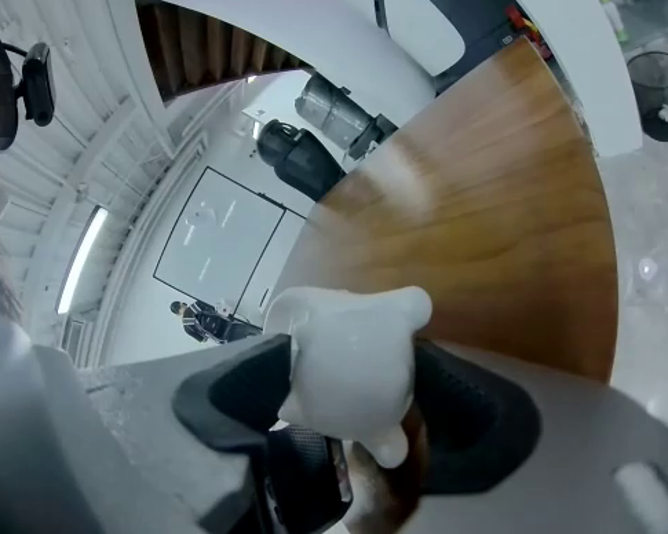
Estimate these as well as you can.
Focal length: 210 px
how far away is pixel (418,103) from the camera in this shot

~902mm

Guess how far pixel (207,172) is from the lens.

~1650mm

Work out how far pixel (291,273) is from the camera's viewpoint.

~700mm

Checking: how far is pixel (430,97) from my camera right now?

~934mm

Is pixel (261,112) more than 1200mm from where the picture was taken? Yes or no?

Yes

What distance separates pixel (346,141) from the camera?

~2209mm

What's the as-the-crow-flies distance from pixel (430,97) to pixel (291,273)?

~1297mm

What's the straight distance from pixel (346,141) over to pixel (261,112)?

~1836mm

